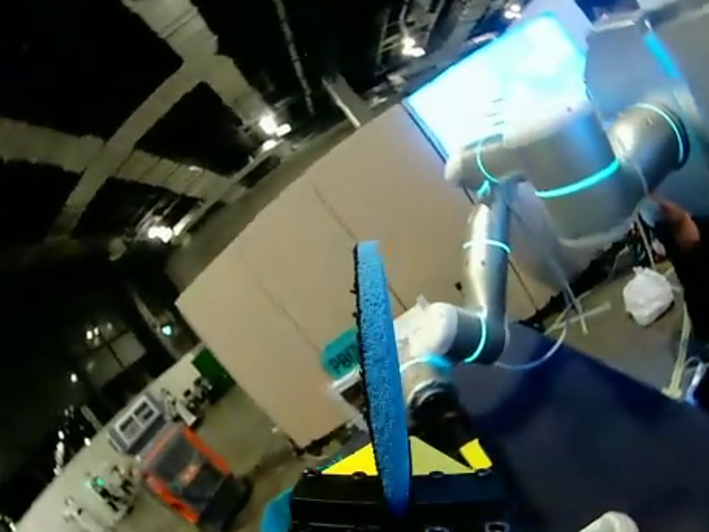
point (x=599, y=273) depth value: 2.07 meters.
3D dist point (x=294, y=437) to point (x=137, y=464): 1.61 meters.
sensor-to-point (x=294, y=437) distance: 2.72 meters.
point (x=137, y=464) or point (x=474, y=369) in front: Point (x=474, y=369).
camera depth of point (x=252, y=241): 2.40 meters.
